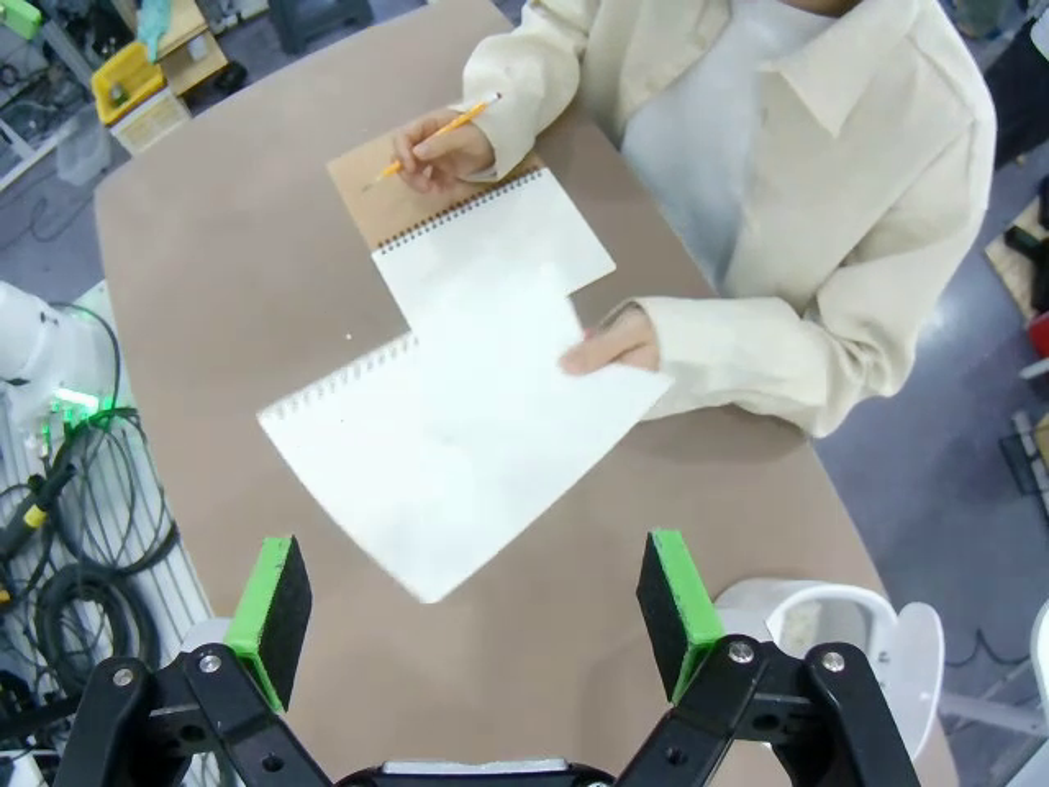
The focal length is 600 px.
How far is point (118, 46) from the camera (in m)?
1.563
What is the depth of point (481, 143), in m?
0.524
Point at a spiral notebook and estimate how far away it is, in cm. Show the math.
Pixel: (518, 222)
Edge pixels: (375, 265), (553, 176)
Span in the image = √((553 - 375)² + (265 - 176)²) = 199 px
Real span ≈ 20.9 cm
Distance = focal length × real span / span in the image = 600 × 20.9 / 199 = 63.0 cm
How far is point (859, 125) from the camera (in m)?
0.361
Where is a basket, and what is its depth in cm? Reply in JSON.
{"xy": [161, 113], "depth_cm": 152.7}
